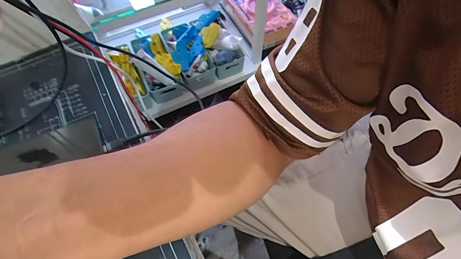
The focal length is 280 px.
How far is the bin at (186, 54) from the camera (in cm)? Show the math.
Edges: (175, 26), (205, 86)
Real size ≈ 22.1 cm
Apparent size = √((205 − 175)² + (86 − 26)²) = 67 px
Depth = focal length × real size / apparent size = 280 × 22.1 / 67 = 92.4 cm
